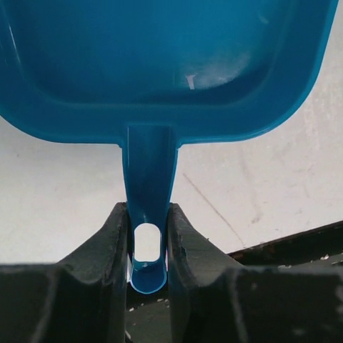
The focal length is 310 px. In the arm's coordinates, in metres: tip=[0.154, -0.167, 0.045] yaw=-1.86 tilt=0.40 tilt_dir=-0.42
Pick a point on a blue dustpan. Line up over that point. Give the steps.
Blue dustpan: pixel (136, 63)
Going straight down, the gripper lands at: (148, 172)
Gap right in the image ≈ -0.005 m
Gap up in the image ≈ 0.066 m
Image right, in the arm's axes = (cos(yaw), sin(yaw)) = (cos(-1.86), sin(-1.86)) = (-0.285, -0.958)
Image up, in the arm's axes = (-sin(yaw), cos(yaw)) = (0.958, -0.285)
Move = gap right × image right + gap up × image up = -0.005 × (-0.285, -0.958) + 0.066 × (0.958, -0.285) = (0.065, -0.014) m
Goal = tip + move = (0.154, -0.167) + (0.065, -0.014) = (0.219, -0.181) m
Distance to move = √(0.065² + (-0.014)²) = 0.066 m
Lined up before the move (within 0.02 m)? 0.066 ≥ 0.02, so no
